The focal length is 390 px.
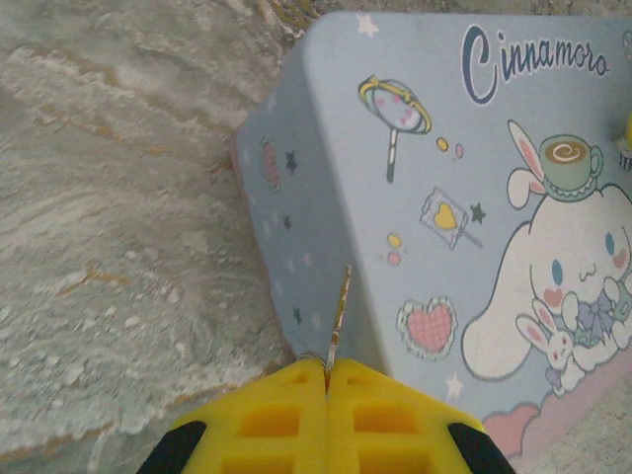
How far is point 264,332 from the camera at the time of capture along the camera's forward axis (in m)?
0.15

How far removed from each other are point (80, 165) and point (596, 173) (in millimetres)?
181

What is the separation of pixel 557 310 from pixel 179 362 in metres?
0.13

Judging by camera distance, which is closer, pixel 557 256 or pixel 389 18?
pixel 389 18

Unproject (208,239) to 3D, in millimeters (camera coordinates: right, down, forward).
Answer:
(-42, 1, 146)

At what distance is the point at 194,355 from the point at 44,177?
78 millimetres

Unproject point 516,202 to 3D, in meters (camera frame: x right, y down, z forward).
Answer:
(0.059, -0.010, 0.116)

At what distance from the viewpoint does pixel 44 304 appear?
12.1 centimetres

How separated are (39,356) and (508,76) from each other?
6.66 inches

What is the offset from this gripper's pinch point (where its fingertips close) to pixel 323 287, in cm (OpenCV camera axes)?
(-0.1, -2.1, 1.3)

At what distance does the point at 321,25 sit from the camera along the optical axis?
3.44 inches

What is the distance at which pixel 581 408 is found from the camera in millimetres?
123

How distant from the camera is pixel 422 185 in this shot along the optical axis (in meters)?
0.10

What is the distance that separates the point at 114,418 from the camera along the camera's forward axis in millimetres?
127

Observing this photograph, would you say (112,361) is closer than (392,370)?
No

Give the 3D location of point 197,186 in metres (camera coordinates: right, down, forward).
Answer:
(-0.046, -0.019, 0.145)

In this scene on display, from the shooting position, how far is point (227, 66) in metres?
0.15

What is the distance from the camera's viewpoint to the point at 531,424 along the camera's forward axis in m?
0.11

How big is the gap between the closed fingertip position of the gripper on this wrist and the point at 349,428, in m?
0.03

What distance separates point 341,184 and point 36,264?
102 millimetres

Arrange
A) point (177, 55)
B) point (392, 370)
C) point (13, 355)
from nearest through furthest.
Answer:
1. point (392, 370)
2. point (13, 355)
3. point (177, 55)

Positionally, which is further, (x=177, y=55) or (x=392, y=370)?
(x=177, y=55)

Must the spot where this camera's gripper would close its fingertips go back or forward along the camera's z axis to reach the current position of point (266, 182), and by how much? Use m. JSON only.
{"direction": "forward", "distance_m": 0.031}

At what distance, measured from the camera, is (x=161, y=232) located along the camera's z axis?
0.14 metres

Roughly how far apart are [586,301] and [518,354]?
0.04 m

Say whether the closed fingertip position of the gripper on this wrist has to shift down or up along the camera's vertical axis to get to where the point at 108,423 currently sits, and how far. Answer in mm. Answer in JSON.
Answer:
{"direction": "down", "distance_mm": 26}

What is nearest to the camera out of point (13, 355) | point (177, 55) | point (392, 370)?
point (392, 370)
